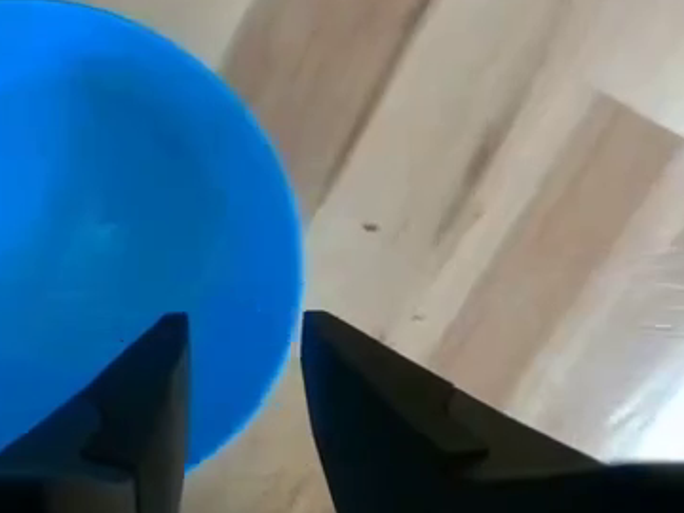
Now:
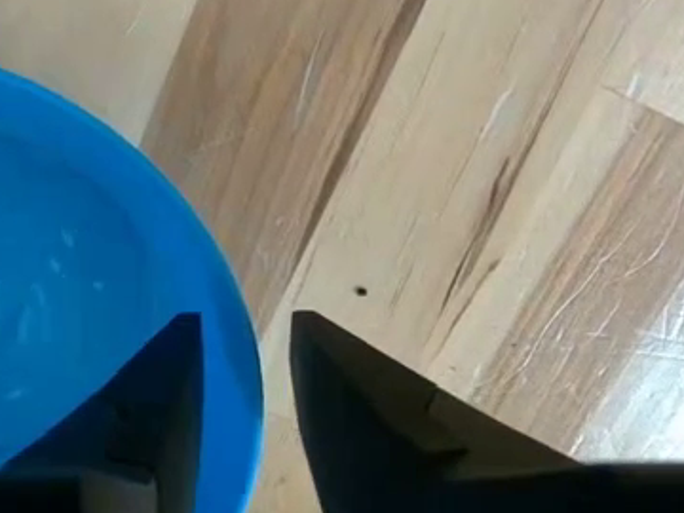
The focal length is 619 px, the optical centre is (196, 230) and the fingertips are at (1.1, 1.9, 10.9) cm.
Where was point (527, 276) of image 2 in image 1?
[503, 225]
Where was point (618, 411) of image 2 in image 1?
[570, 340]
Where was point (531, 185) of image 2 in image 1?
[510, 149]
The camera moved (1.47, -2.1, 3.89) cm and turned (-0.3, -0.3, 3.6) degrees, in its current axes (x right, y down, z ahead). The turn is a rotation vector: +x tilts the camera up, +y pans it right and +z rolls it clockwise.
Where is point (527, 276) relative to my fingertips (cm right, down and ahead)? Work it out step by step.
Match in image 1: (503, 225)
Lens distortion: small
Without the rotation = (503, 225) rotated by (0.3, 0.3, -3.6) degrees = (506, 202)
Shift in y = 202 − 276 = -74 px
Pixels from centre = 202 − 230 = -28 px
Depth = (focal length × move down − pixels from centre × move ahead) ÷ shift = (619 × (-2.1) − (-28) × 3.89) ÷ (-74) = (-1299.9 − (-108.92)) ÷ (-74) = -1190.98 ÷ (-74) = 16.1 cm
Right of the camera = (x − centre x) × depth ÷ focal length = (527 − 196) × 16.1 ÷ 619 = 8.6 cm
Down from the camera = (y − centre y) × depth ÷ focal length = (276 − 230) × 16.1 ÷ 619 = 1.2 cm
From the fingertips = (right, down, depth) − fingertips = (8.6, 1.2, 16.1) − (1.1, 1.9, 10.9) = (7.5, -0.7, 5.2) cm
If I closed now, would that point be between the fingertips? no
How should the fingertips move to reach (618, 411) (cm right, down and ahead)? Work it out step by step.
Match in image 1: (570, 340)
Lens distortion: small
Without the rotation = (570, 340) rotated by (0.3, 0.3, -3.6) degrees = (580, 313)
Shift in y = 313 − 411 = -98 px
Pixels from centre = 313 − 230 = 83 px
Depth = (focal length × move down − pixels from centre × move ahead) ÷ shift = (619 × (-2.1) − 83 × 3.89) ÷ (-98) = (-1299.9 − 322.87) ÷ (-98) = -1622.77 ÷ (-98) = 16.6 cm
Right of the camera ≈ 11.5 cm
Down from the camera ≈ 4.9 cm
From the fingertips = (right, down, depth) − fingertips = (11.5, 4.9, 16.6) − (1.1, 1.9, 10.9) = (10.4, 3.0, 5.7) cm
If I closed now, would that point be between the fingertips? no
